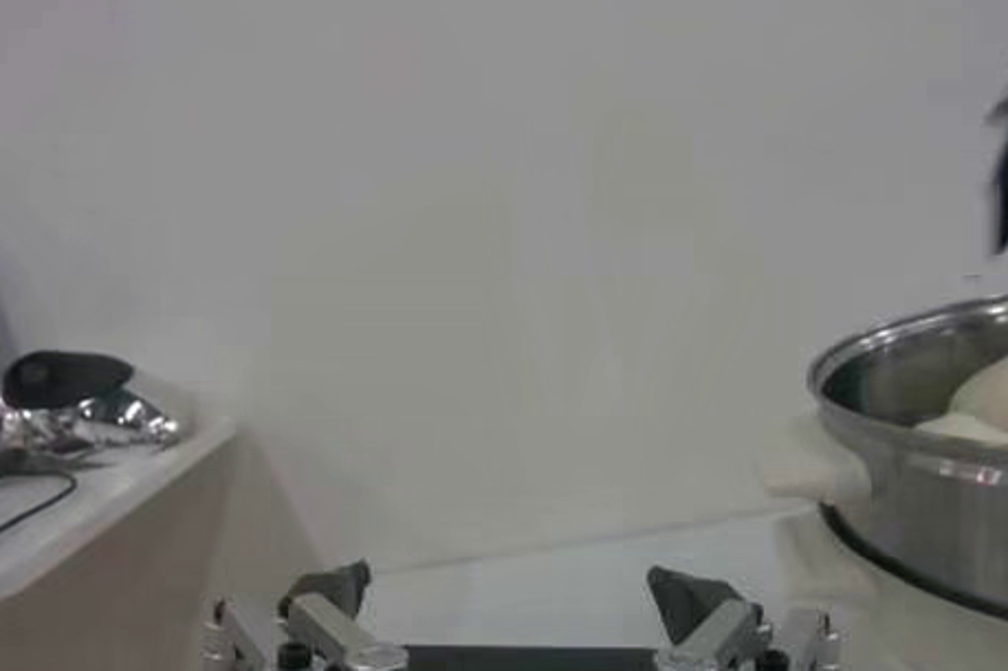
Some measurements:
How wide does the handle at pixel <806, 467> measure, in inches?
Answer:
I'd put it at 1.4 in.
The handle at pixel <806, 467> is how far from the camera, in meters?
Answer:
I'd say 0.347 m.
